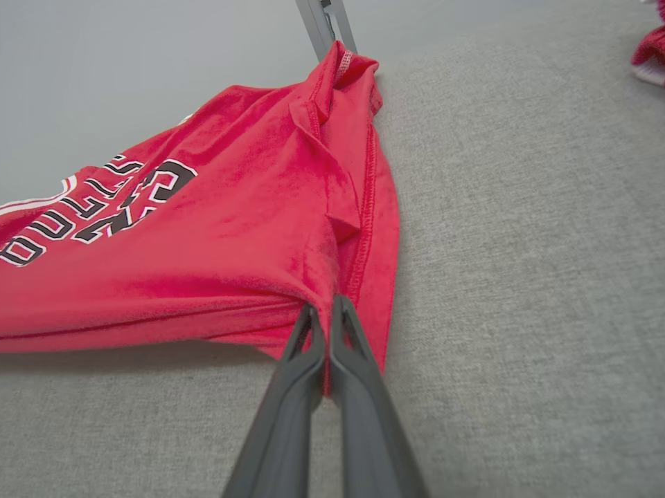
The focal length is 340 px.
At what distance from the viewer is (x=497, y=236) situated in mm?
137

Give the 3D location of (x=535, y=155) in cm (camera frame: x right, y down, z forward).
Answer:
(9.2, -4.2, 16.1)

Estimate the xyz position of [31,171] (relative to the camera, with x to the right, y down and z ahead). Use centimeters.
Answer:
(-73.5, -19.2, 80.3)

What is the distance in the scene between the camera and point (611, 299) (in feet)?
0.355

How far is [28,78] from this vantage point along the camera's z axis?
65.3 centimetres

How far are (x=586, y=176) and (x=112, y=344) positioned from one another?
0.717ft

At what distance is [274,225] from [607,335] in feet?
0.438

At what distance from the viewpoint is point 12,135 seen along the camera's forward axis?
738 millimetres

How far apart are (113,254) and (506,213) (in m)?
0.199

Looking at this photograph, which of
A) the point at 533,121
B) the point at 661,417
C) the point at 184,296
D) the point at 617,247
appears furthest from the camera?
the point at 533,121

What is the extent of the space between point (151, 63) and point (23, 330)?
0.638m

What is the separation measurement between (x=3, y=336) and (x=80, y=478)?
82 millimetres

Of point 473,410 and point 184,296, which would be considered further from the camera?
point 184,296

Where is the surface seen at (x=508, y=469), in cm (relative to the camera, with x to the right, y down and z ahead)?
(4.9, 6.1, 9.0)

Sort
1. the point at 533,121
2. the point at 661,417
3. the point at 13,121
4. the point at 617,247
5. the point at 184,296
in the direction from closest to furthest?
the point at 661,417, the point at 617,247, the point at 184,296, the point at 533,121, the point at 13,121

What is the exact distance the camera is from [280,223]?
0.544 feet

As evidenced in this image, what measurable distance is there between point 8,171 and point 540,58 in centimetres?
109.7

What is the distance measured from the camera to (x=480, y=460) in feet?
0.306

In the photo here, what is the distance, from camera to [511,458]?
9.1cm

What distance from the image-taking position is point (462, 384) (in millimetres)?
107

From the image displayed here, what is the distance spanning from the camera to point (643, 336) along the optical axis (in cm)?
9.9

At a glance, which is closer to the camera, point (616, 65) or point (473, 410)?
point (473, 410)

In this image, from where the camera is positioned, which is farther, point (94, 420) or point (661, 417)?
point (94, 420)
